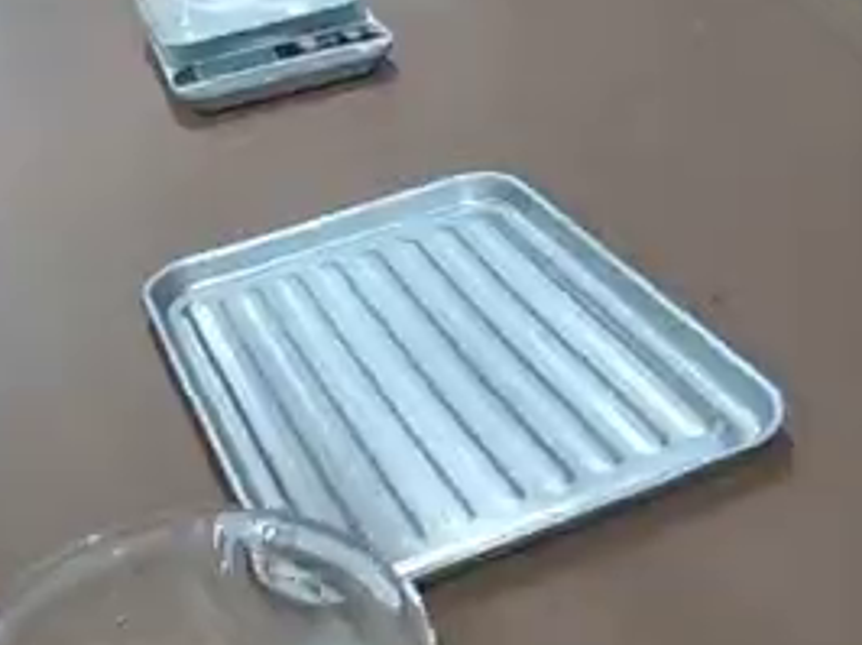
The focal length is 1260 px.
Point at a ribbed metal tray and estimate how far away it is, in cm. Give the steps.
Position in the image: (426, 374)
Endpoints: (215, 453), (652, 289)
Size in the image = sqrt((652 - 215)**2 + (453 - 289)**2) = 467 px
True size ~ 19.6 cm
Distance = focal length * true size / size in the image = 1260 * 19.6 / 467 = 52.9 cm
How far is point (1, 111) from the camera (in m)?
0.869
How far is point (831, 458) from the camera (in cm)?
44.9
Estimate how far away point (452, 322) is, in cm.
55.1
